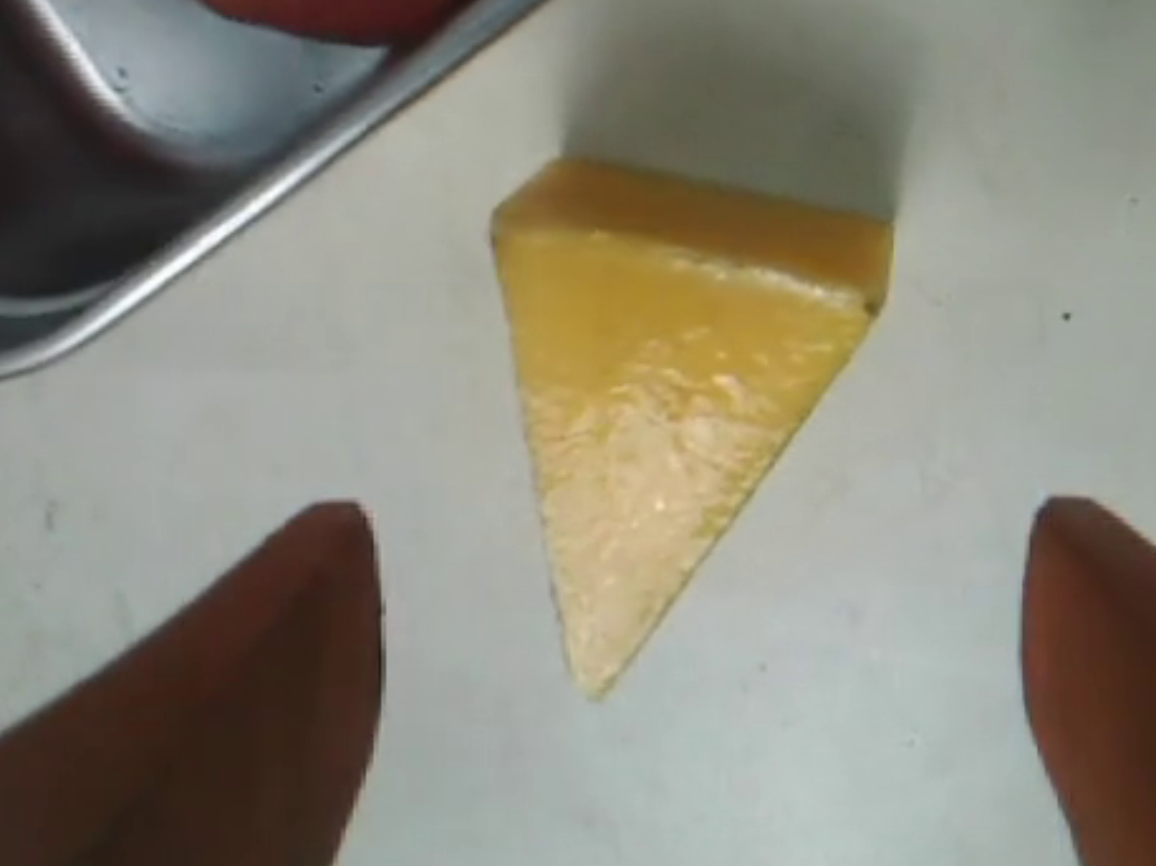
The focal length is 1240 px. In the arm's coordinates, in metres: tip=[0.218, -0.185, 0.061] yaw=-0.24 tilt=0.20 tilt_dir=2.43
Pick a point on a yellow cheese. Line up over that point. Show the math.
Yellow cheese: at (677, 374)
Going straight down, the gripper lands at: (747, 457)
Offset right in the picture ≈ -0.009 m
Offset up in the picture ≈ 0.010 m
Picture right, in the arm's axes = (cos(yaw), sin(yaw)) = (cos(-0.24), sin(-0.24)) = (0.971, -0.238)
Picture up, in the arm's axes = (-sin(yaw), cos(yaw)) = (0.238, 0.971)
Move = offset right * picture right + offset up * picture up = -0.009 * (0.971, -0.238) + 0.010 * (0.238, 0.971) = (-0.006, 0.012) m
Goal = tip + move = (0.218, -0.185) + (-0.006, 0.012) = (0.212, -0.173) m
Distance to move = sqrt((-0.006)^2 + 0.012^2) = 0.013 m
Lined up before moving (within 0.02 m)? 0.013 < 0.02, so yes
